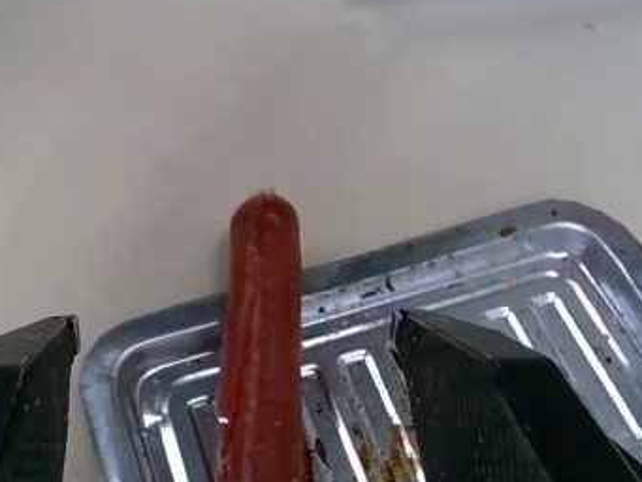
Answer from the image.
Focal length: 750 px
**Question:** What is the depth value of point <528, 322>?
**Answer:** ~0.179 meters

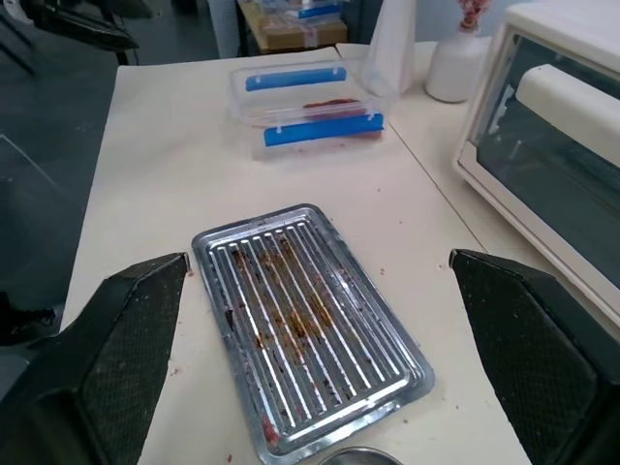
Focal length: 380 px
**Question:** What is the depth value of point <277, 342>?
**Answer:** ~0.305 meters

